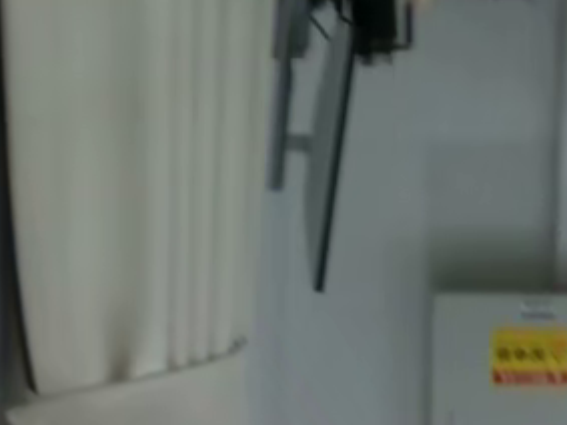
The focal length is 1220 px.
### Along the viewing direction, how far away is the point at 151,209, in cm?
about 75.8 cm

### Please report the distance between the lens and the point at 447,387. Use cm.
about 299.3 cm

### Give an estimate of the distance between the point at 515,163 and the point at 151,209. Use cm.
about 219.9 cm

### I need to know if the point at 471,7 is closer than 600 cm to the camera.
yep

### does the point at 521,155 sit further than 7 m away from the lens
nope

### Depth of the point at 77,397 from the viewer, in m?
about 0.799 m

